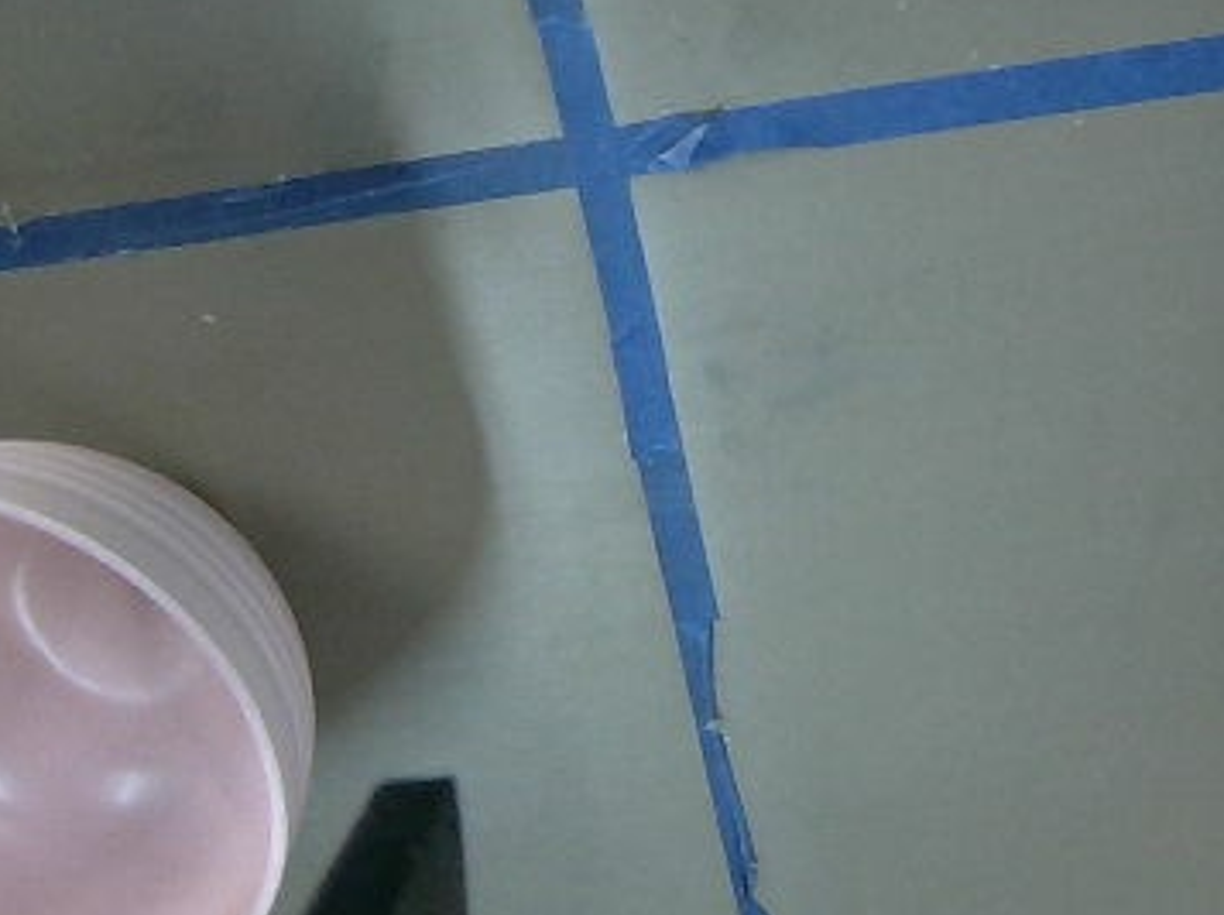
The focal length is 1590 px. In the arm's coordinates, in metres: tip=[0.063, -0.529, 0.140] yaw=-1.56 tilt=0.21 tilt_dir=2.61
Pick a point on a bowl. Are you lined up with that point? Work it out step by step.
Bowl: pixel (8, 639)
Going straight down, the gripper lands at: (970, 328)
Offset right in the picture ≈ -0.209 m
Offset up in the picture ≈ -0.077 m
Picture right, in the arm's axes = (cos(yaw), sin(yaw)) = (cos(-1.56), sin(-1.56)) = (0.011, -1.000)
Picture up, in the arm's axes = (-sin(yaw), cos(yaw)) = (1.000, 0.011)
Move = offset right × picture right + offset up × picture up = -0.209 × (0.011, -1.000) + (-0.077) × (1.000, 0.011) = (-0.079, 0.208) m
New position = tip + move = (0.063, -0.529) + (-0.079, 0.208) = (-0.016, -0.321) m
Distance to move = √((-0.079)² + 0.208²) = 0.222 m
Lined up (within 0.02 m)? 0.222 ≥ 0.02, so no
